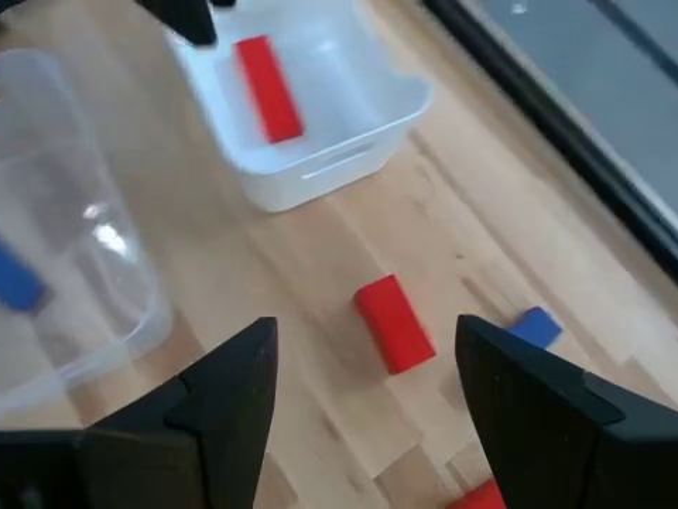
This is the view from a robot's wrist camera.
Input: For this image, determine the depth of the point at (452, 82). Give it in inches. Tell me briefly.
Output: The point at (452, 82) sits 15.7 in from the camera.
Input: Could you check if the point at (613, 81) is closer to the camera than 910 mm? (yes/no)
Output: No.
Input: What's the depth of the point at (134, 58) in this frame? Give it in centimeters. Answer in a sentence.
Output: From the viewpoint of this photo, the point at (134, 58) is 37.6 cm away.
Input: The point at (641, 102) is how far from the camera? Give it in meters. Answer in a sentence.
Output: From where the picture was taken, the point at (641, 102) is about 1.556 m away.
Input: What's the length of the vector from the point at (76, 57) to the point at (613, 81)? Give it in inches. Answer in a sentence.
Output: The segment joining the point at (76, 57) and the point at (613, 81) has a length of 67.7 in.
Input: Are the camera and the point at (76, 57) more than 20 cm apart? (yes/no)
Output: Yes.
